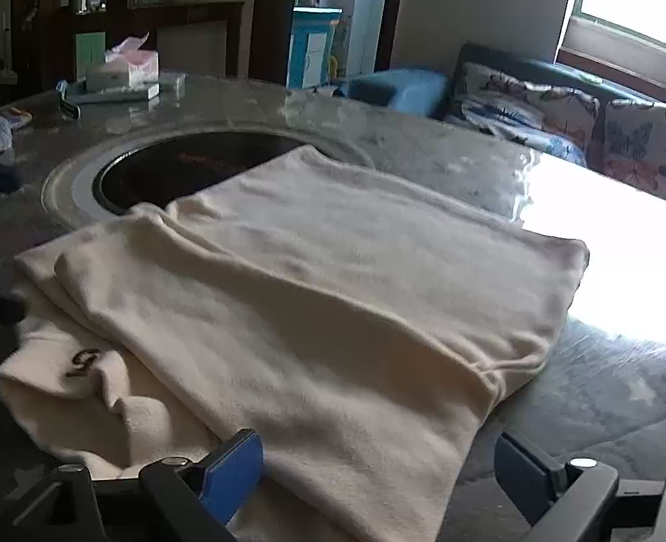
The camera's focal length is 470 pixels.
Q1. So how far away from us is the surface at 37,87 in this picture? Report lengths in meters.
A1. Its depth is about 3.431 meters.

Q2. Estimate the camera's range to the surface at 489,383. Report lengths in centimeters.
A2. About 19.4 centimeters.

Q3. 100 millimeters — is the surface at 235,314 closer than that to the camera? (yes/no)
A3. No.

